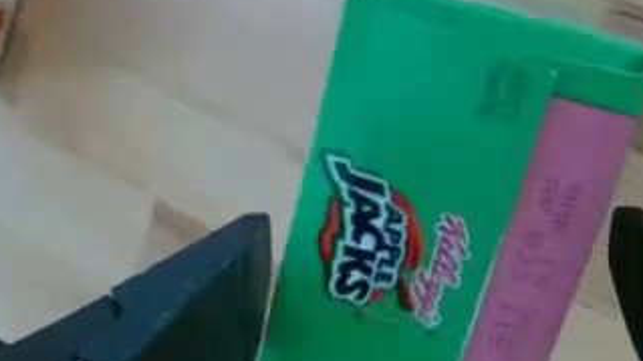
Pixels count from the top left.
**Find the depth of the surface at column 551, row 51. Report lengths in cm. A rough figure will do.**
8 cm

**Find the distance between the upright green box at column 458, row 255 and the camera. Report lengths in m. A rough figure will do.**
0.09 m

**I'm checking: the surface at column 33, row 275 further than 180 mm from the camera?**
yes

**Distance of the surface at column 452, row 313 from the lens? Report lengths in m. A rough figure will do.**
0.09 m

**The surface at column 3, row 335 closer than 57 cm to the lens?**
yes

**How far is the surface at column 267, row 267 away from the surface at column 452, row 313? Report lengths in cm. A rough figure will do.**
3 cm

